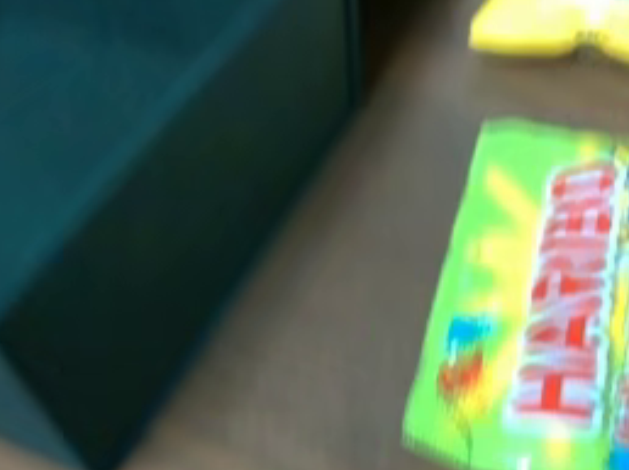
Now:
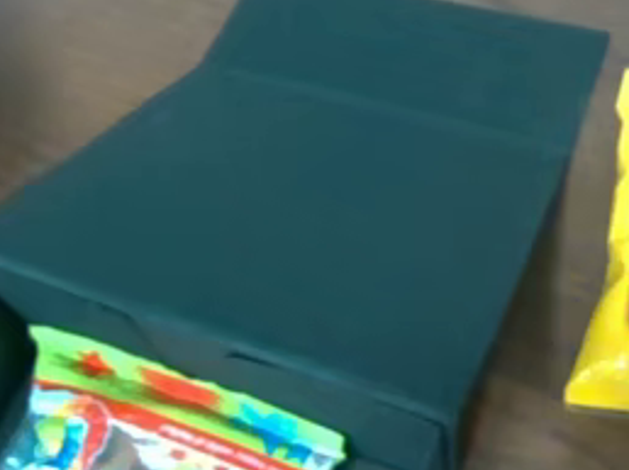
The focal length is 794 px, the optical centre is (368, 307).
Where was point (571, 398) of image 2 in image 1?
[477, 33]
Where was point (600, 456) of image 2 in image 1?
[503, 87]
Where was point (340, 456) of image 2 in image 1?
hidden
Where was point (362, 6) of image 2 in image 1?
out of view
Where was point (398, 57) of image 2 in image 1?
out of view
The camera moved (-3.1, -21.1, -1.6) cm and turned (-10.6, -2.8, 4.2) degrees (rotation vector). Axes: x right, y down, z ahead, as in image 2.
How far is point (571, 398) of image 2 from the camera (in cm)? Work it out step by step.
Same point in image 1: (477, 33)
Lens distortion: small
Without the rotation = (477, 33) rotated by (10.6, 2.8, -4.2) degrees = (500, -157)
Disparity in y = -157 - 398 = -555 px
Pixels from centre = -157 - 307 = -464 px
Depth = (focal length · move down - pixels from centre · move ahead) / disparity = (794 · (-21.1) - (-464) · (-1.6)) / (-555) = (-16753.4 - 742.4) / (-555) = -17495.8 / (-555) = 31.5 cm
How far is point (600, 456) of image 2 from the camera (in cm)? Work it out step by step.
Same point in image 1: (503, 87)
Lens distortion: small
Without the rotation = (503, 87) rotated by (10.6, 2.8, -4.2) degrees = (531, -97)
Disparity in y = -97 - 456 = -553 px
Pixels from centre = -97 - 307 = -404 px
Depth = (focal length · move down - pixels from centre · move ahead) / disparity = (794 · (-21.1) - (-404) · (-1.6)) / (-553) = (-16753.4 - 646.4) / (-553) = -17399.8 / (-553) = 31.5 cm
